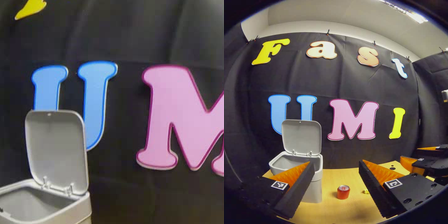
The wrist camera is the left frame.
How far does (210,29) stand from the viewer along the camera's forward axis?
0.545 metres

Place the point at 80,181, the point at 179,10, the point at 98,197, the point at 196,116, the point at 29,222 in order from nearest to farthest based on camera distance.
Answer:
the point at 29,222 < the point at 80,181 < the point at 196,116 < the point at 179,10 < the point at 98,197

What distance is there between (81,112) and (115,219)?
1.297 ft

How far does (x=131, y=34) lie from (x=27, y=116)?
0.381m

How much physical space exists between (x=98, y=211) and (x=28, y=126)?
1.313 ft

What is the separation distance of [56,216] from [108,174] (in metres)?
0.340

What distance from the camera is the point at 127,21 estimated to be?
25.97 inches

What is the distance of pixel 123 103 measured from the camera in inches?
24.79

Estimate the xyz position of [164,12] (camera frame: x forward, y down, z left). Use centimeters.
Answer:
(61.4, -34.4, -11.9)

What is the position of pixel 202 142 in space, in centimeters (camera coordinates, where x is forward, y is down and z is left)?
(51.9, 8.3, -22.5)

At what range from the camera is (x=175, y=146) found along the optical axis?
554 millimetres

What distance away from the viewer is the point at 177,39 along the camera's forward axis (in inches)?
22.81

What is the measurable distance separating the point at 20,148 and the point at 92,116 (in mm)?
325

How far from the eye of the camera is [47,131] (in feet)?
1.575

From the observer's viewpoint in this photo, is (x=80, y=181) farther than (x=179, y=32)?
No

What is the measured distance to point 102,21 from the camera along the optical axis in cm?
70.4

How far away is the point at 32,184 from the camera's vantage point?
19.82 inches

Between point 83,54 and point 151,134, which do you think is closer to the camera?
point 151,134

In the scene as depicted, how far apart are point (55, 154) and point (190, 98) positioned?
354 millimetres

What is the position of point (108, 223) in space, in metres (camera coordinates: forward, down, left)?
(0.676, 0.407, 0.040)

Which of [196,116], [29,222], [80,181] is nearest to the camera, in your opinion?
[29,222]

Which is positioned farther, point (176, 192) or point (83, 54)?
point (83, 54)

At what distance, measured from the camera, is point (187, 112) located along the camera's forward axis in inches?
21.24
